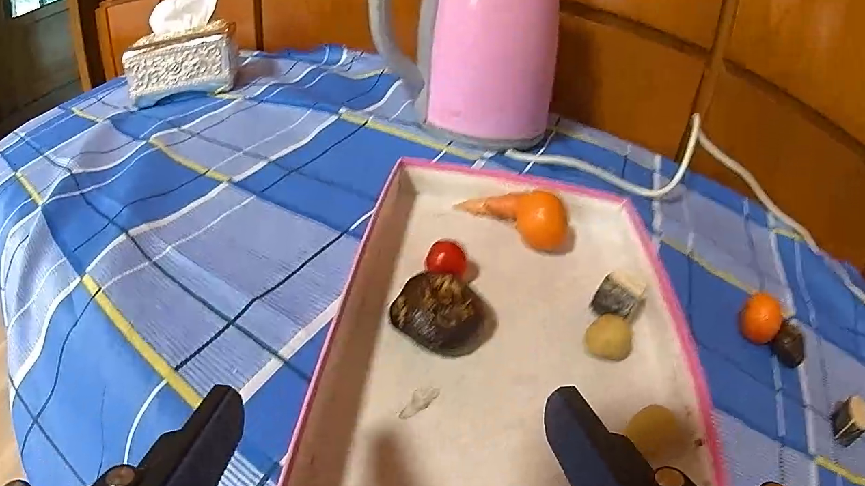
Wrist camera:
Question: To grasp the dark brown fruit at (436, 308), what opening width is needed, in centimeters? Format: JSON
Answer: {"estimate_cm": 4.5}

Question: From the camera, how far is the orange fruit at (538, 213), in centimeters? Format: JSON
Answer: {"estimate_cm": 26.6}

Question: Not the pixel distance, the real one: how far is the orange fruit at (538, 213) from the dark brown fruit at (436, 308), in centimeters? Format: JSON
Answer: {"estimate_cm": 11.2}

